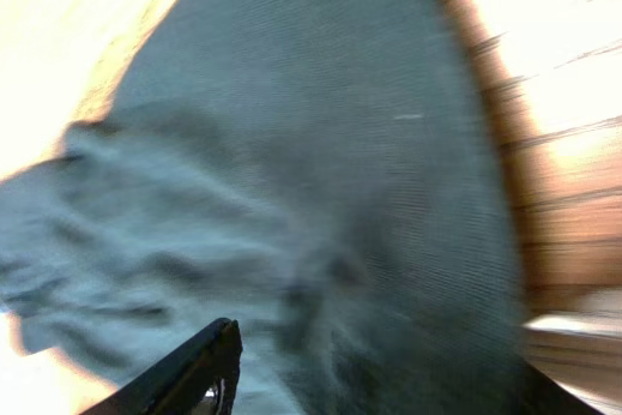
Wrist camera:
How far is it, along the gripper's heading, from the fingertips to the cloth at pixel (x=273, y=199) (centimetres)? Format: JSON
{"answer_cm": 3.5}

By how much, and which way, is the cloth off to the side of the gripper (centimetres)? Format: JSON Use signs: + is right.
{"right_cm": -2.1}

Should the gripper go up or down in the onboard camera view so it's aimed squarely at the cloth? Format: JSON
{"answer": "up"}

